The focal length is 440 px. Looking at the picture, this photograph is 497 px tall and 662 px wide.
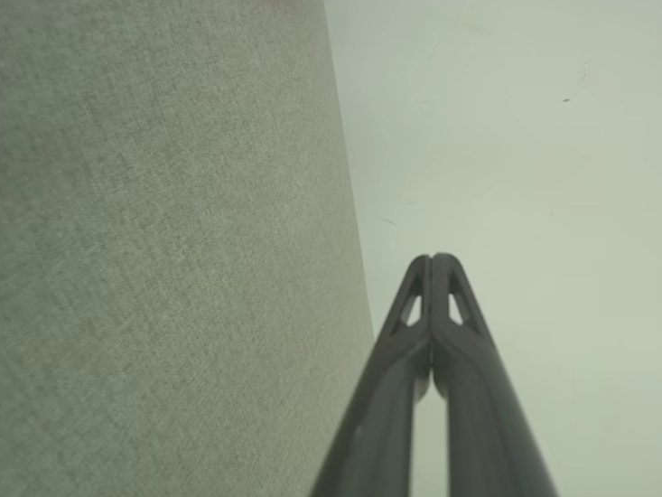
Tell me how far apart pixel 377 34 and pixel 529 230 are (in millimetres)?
344

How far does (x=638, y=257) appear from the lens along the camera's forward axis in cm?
57.5

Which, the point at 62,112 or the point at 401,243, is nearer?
the point at 62,112

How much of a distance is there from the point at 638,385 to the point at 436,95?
1.848ft

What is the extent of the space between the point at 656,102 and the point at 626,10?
0.123m

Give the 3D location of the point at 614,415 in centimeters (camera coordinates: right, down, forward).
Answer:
(47.5, 28.5, 64.7)

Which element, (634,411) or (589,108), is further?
(634,411)

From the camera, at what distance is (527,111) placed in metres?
0.536

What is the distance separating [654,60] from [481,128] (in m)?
0.230

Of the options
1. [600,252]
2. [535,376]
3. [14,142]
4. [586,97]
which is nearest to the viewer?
[14,142]

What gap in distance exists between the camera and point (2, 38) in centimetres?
14.4

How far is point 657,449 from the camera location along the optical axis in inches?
25.48

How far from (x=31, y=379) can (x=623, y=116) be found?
2.070 ft

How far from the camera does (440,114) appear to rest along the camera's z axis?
0.564 meters

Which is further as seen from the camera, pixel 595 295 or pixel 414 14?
pixel 595 295

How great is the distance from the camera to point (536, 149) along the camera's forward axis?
1.824 ft

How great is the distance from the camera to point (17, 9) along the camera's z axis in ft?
0.485

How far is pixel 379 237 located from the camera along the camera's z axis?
2.202 feet

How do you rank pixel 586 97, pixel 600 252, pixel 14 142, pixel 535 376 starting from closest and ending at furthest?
pixel 14 142 < pixel 586 97 < pixel 600 252 < pixel 535 376

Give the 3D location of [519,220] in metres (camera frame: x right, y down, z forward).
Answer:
(0.278, -0.043, 0.606)

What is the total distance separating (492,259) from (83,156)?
58.3 centimetres

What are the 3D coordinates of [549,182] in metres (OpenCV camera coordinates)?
(0.308, -0.095, 0.572)

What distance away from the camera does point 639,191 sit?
54.0 centimetres
